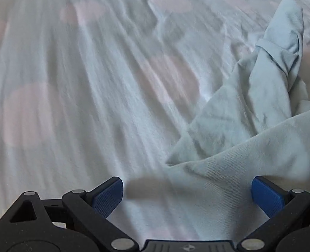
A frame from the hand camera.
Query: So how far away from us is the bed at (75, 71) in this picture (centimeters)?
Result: I'd say 21.7 cm.
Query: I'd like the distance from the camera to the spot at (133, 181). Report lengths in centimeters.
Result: The camera is 16.6 cm from the spot at (133, 181).
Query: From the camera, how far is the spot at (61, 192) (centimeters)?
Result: Estimated at 15.3 cm.
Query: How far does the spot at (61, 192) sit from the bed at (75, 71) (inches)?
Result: Just about 4.9 in.
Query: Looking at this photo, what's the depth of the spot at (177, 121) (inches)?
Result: Looks like 7.9 in.
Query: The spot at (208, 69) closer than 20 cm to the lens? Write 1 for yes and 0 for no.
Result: 0
